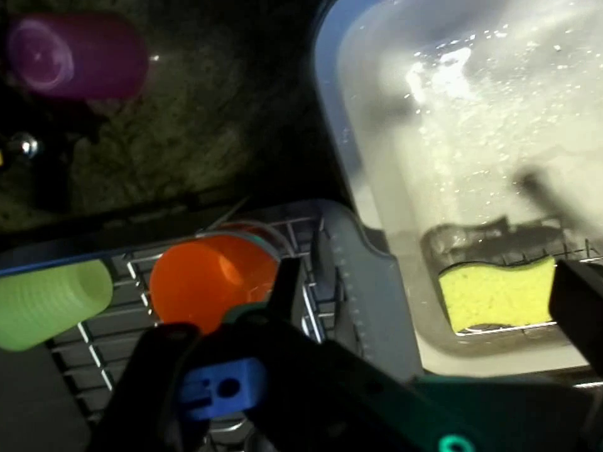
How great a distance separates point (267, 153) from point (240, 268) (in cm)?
10.6

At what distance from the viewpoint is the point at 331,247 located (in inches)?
16.10

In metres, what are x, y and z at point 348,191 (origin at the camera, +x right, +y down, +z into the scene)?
(0.044, -0.032, 0.423)

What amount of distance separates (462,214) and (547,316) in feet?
0.610

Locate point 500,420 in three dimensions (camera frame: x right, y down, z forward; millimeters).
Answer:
(37, 36, 82)

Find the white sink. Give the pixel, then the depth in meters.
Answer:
[460, 170], 0.592 meters

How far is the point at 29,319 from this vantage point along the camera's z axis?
0.407 meters

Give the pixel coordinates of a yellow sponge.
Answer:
(494,292)

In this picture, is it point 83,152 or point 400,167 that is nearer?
point 83,152

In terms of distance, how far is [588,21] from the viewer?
0.506 metres

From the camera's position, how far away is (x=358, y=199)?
443 mm

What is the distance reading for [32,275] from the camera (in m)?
0.402

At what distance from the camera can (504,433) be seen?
7.9cm

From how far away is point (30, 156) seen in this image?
35.3 cm

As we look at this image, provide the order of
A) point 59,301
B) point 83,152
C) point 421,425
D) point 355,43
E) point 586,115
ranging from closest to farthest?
point 421,425, point 59,301, point 355,43, point 83,152, point 586,115

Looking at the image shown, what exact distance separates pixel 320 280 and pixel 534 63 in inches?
14.76

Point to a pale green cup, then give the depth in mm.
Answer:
[43, 301], 403 mm

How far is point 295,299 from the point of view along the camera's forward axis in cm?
13.4

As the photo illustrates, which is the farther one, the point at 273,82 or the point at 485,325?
the point at 485,325

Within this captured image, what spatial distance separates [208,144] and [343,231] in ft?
0.490

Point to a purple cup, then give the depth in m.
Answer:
(84, 56), 0.359 m
